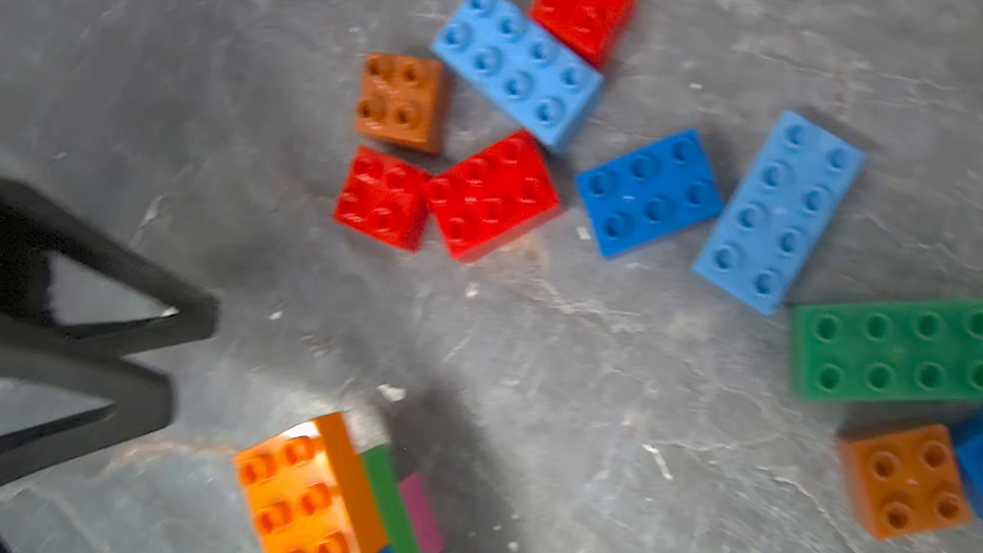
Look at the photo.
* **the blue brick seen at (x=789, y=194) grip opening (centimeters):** 3
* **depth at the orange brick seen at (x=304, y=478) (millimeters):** 185
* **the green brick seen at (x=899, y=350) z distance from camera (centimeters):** 19
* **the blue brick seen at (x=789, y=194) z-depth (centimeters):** 20
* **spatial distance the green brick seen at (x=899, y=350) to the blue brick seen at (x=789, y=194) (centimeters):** 6
